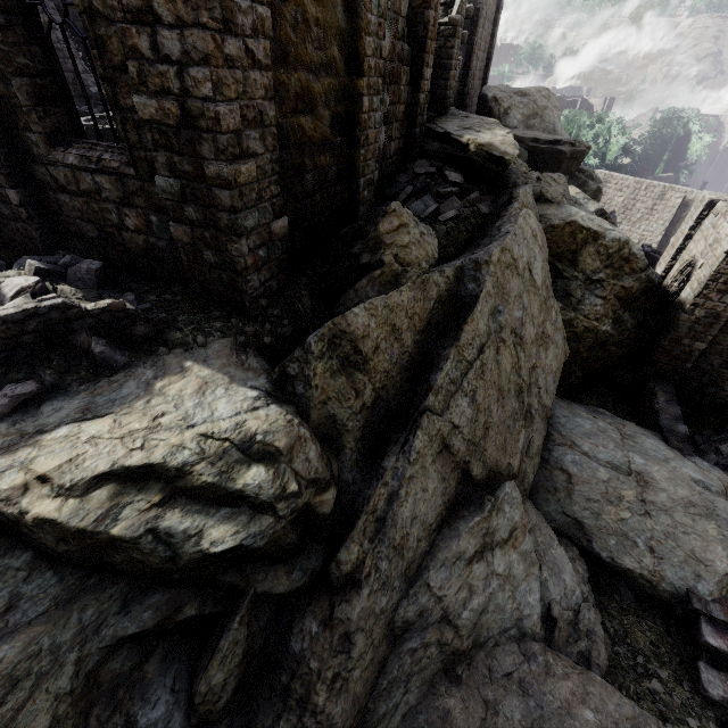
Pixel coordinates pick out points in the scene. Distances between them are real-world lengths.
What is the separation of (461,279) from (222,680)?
8.39 metres

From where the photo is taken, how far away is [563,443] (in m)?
11.7

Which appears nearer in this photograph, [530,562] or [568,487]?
[530,562]

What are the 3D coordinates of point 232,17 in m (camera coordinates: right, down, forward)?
(-1.57, -4.13, 4.34)

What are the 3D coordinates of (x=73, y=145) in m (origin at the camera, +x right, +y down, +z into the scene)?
(-5.08, -3.83, 6.36)

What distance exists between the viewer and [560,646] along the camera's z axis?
7473 mm

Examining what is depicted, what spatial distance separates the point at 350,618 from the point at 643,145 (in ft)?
212

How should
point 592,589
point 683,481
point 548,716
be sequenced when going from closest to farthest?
point 548,716 < point 592,589 < point 683,481

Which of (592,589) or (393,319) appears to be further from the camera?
(592,589)

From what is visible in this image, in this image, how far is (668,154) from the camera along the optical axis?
4825 centimetres

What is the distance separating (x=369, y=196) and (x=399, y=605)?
9.40 meters

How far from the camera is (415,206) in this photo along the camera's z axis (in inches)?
453

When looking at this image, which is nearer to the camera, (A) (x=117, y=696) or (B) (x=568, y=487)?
(A) (x=117, y=696)

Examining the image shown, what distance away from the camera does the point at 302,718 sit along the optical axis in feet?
14.7

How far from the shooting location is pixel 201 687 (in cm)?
413

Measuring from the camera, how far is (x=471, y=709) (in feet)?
19.5

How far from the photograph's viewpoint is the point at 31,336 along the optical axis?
16.0ft

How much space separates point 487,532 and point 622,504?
562 cm

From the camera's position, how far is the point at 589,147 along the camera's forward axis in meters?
20.5

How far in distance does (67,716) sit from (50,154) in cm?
814

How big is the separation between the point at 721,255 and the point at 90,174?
1816 centimetres

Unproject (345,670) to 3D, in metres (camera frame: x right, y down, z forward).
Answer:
(-0.24, 3.97, 4.72)

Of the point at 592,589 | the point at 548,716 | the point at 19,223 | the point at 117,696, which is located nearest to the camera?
the point at 117,696
